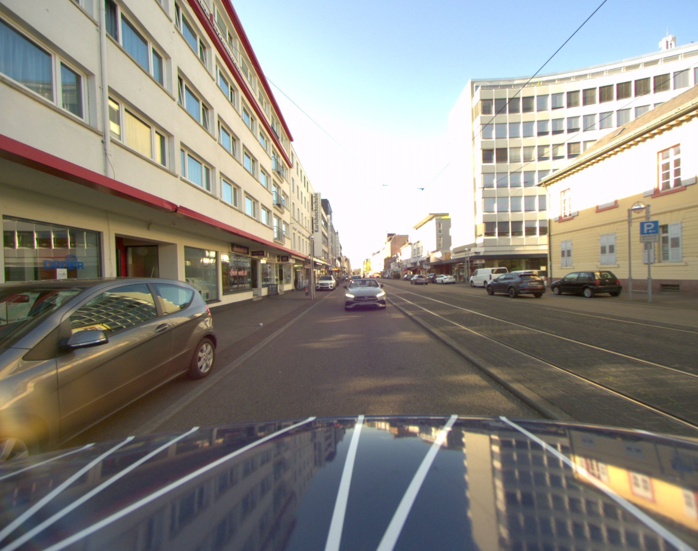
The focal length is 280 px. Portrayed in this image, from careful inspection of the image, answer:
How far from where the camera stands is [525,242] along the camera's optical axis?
114 ft

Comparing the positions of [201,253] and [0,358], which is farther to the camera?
[201,253]

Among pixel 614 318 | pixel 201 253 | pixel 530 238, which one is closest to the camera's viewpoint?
pixel 614 318

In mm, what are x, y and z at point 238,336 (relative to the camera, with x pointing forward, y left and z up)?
(8119, 3185, -1759)

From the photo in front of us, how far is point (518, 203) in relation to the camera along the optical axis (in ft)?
115

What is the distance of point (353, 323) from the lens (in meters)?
9.67

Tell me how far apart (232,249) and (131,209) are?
7887mm

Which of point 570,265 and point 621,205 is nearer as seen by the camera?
point 621,205

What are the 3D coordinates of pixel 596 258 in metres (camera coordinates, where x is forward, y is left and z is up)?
(18.13, -17.00, 1.16)

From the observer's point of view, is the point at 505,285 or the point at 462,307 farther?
the point at 505,285

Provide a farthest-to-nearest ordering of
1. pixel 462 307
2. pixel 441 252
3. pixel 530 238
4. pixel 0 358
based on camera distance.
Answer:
pixel 441 252 → pixel 530 238 → pixel 462 307 → pixel 0 358

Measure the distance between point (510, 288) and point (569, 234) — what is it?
9.49m

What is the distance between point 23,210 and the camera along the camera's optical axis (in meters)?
5.76

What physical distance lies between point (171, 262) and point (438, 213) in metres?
57.7

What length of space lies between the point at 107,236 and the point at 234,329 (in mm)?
4146

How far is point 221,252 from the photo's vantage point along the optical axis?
13693mm

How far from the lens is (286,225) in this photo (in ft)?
90.3

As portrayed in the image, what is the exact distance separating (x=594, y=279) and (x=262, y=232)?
20304 millimetres

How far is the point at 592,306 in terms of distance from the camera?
11.8m

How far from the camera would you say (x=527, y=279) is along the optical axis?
1459 cm

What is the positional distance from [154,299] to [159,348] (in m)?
0.75

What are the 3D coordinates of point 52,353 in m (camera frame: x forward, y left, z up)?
(2.37, 2.42, -0.64)

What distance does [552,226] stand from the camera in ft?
73.1
